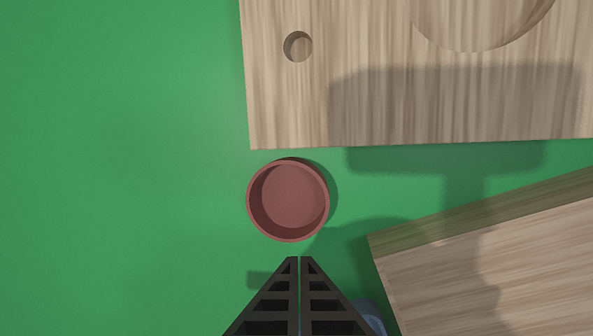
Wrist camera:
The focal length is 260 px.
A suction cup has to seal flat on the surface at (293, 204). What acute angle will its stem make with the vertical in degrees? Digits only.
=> 0
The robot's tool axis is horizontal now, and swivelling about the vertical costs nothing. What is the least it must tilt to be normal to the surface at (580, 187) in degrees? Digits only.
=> 0
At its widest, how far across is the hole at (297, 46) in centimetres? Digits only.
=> 1.1
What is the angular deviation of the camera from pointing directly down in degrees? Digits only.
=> 12
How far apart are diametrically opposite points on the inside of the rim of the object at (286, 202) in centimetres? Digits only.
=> 3.7
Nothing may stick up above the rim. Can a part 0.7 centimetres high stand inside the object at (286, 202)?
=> yes
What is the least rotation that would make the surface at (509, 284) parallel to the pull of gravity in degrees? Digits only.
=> 90
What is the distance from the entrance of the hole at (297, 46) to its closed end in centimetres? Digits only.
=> 0.7
